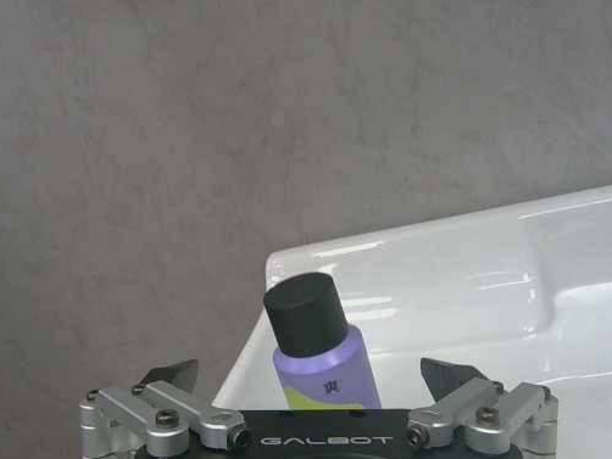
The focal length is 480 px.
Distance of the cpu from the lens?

The camera can't see the cpu from here.

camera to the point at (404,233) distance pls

14 in

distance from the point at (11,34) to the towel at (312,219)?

The camera can't see the towel from here.

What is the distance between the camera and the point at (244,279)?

17 in

